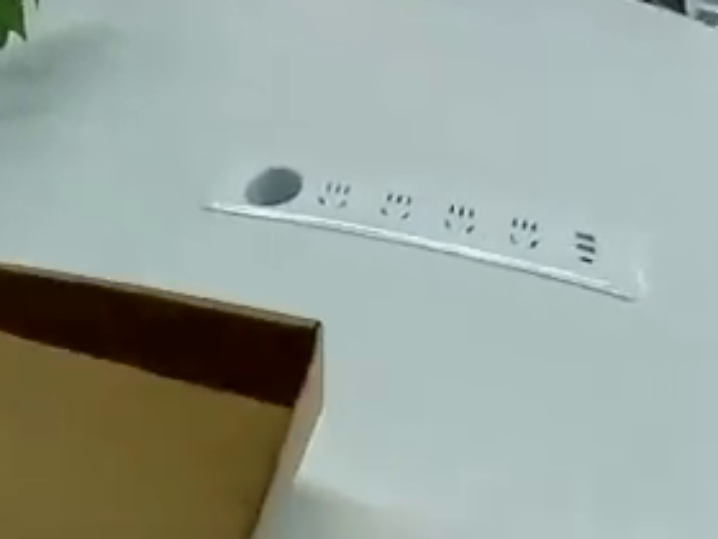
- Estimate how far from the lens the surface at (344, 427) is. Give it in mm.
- 252 millimetres
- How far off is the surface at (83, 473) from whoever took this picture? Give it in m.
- 0.164 metres
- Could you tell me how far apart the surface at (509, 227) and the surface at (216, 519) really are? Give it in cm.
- 25.9 centimetres
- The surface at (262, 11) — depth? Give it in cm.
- 61.6 centimetres
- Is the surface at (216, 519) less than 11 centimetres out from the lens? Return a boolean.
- false
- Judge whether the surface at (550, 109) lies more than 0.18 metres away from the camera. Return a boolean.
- true
